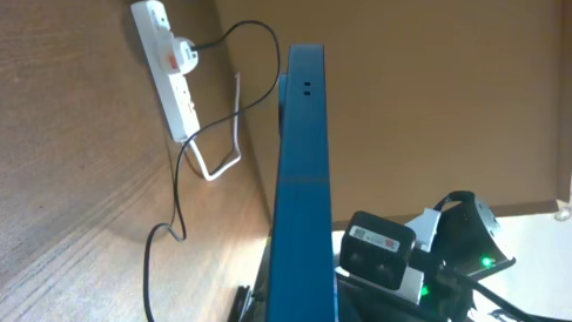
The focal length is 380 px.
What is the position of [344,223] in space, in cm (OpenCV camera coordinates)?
(16.6, 17.6, 106.0)

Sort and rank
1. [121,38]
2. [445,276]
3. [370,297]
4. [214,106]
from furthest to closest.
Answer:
[214,106]
[121,38]
[445,276]
[370,297]

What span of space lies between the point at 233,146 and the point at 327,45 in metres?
0.32

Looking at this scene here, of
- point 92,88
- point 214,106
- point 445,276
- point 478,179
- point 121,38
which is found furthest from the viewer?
point 478,179

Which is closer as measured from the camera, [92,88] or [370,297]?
[370,297]

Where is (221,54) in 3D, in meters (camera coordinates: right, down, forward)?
(-0.147, -0.245, 0.892)

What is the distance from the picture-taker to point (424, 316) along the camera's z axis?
25.5cm

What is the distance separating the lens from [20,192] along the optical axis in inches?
12.86

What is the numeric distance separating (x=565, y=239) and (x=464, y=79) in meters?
2.36

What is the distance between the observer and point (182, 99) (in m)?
0.60

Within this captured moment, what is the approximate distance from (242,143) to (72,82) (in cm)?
54.4

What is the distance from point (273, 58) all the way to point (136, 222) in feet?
1.90

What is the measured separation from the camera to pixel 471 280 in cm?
30.3

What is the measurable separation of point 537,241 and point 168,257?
111.06 inches

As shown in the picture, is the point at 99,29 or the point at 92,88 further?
the point at 99,29

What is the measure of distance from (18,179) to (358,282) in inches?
11.29

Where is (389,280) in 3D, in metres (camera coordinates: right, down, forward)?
(0.067, 0.077, 0.242)

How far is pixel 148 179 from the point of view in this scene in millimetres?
516

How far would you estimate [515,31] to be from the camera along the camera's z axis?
2.659ft

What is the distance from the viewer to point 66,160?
1.248 feet

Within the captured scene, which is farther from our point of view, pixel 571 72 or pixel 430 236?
pixel 571 72

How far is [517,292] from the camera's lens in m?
2.70

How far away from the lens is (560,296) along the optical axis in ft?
8.70
